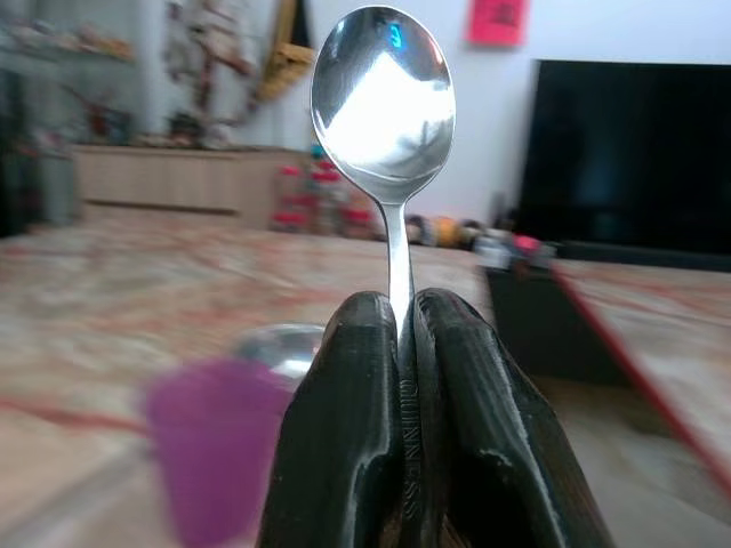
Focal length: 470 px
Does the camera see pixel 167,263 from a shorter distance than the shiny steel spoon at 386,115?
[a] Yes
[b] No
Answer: b
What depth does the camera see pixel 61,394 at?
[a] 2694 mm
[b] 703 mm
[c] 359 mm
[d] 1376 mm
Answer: c
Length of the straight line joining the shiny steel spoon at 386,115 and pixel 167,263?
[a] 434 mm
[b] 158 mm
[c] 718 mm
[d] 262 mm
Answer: c
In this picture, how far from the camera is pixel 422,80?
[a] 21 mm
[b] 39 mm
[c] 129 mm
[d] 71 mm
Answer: c
